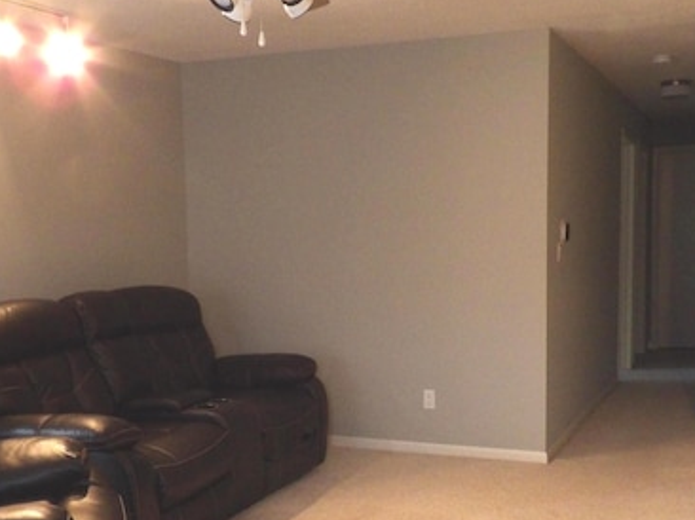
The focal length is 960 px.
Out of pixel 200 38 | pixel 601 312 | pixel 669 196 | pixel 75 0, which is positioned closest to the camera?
pixel 75 0

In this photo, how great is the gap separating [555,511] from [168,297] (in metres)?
2.23

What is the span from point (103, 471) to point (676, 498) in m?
2.58

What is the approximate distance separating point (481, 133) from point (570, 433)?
6.13 feet

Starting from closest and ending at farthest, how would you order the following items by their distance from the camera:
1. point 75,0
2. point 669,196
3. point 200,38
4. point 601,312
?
point 75,0, point 200,38, point 601,312, point 669,196

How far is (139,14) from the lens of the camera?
442cm

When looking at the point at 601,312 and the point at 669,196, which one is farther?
the point at 669,196

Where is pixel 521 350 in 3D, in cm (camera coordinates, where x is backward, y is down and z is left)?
(-507, 48, -92)

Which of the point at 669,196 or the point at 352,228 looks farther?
the point at 669,196

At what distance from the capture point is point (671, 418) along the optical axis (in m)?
5.99

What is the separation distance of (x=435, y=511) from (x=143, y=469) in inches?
55.4

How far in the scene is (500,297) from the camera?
5094 mm

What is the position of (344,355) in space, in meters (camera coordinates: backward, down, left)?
(-5.49, 0.55, 0.02)

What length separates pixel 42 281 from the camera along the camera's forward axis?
4.69 meters

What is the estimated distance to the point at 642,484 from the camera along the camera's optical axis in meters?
4.55

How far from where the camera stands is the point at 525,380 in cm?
506

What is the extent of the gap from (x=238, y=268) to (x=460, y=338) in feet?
4.71

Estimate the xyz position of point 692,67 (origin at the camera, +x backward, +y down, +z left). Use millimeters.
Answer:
(-5998, -1180, -2122)

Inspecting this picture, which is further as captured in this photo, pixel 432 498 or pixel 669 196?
pixel 669 196

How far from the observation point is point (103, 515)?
279 centimetres

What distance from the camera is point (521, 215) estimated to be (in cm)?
503

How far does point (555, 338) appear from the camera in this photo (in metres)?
5.26

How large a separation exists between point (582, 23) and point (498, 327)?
1581 mm
